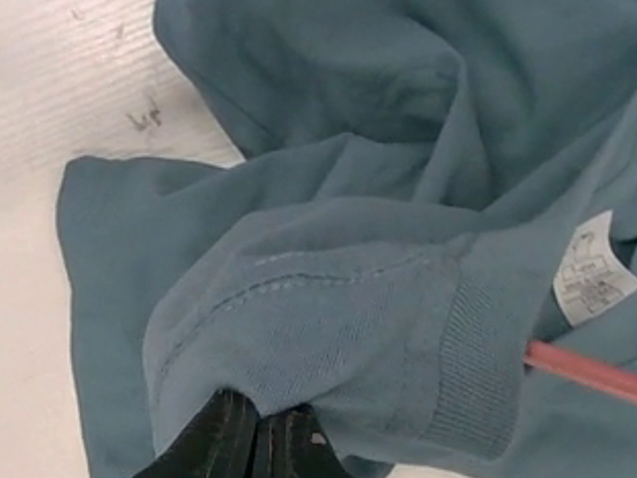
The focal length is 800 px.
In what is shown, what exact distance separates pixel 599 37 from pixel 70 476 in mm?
280

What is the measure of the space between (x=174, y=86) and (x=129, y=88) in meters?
0.02

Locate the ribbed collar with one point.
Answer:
[470,360]

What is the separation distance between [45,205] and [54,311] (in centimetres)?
4.6

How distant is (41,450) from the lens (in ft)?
1.14

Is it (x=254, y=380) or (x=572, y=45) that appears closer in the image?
(x=254, y=380)

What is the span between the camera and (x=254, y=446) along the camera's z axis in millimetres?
109

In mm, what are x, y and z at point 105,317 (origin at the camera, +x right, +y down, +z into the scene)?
(-88, 33, 326)

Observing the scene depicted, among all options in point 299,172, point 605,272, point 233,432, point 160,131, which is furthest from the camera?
point 160,131

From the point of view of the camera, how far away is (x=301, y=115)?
314 mm

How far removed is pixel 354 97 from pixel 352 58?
0.047 ft

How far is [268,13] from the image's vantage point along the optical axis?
301 millimetres

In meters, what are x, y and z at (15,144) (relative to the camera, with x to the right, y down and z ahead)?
(-0.130, -0.040, 0.341)

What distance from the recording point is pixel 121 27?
0.34m

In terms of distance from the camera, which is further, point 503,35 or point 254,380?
point 503,35

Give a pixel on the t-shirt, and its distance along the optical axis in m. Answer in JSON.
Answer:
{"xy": [460, 23], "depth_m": 0.299}

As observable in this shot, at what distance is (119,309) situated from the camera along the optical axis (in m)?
0.32

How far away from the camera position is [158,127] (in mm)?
337

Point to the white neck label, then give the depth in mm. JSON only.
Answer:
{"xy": [593, 268], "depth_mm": 279}

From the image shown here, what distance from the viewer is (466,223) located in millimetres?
248
